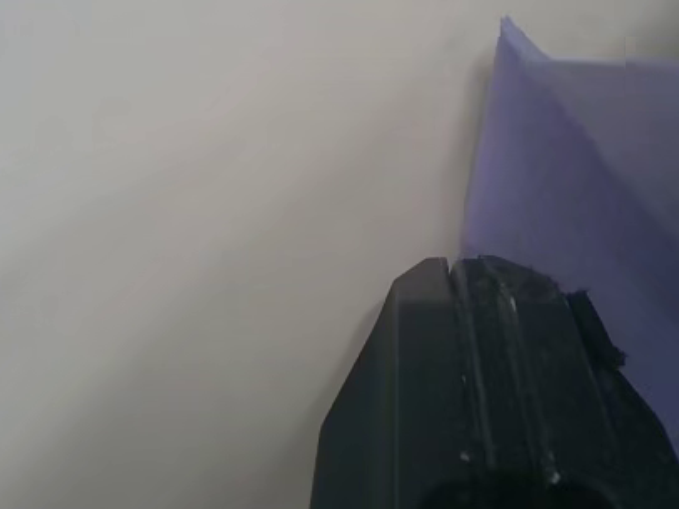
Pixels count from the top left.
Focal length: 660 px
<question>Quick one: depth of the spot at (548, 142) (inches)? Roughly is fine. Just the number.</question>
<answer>4</answer>
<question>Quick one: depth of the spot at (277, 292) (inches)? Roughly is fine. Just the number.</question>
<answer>4</answer>
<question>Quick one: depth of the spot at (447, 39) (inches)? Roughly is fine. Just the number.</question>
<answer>5</answer>
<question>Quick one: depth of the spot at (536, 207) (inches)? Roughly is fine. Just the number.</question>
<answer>4</answer>
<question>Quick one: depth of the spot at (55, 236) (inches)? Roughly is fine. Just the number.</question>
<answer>5</answer>
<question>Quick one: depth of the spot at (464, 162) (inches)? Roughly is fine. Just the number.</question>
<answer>5</answer>
